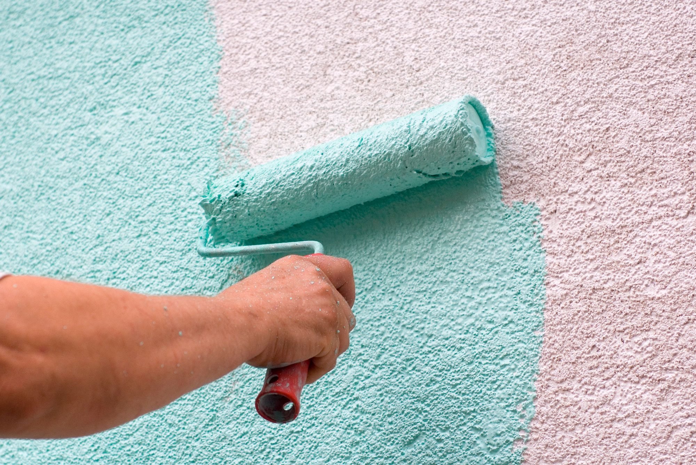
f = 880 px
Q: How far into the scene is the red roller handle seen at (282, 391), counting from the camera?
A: approx. 22.9 inches
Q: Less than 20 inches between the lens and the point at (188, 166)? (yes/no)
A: no
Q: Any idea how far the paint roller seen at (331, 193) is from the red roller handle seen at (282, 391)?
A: approx. 9.0 inches
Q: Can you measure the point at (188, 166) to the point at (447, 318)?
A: approx. 12.8 inches
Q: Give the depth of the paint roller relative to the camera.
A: approx. 29.9 inches
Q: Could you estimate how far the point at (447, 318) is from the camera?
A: approx. 29.0 inches
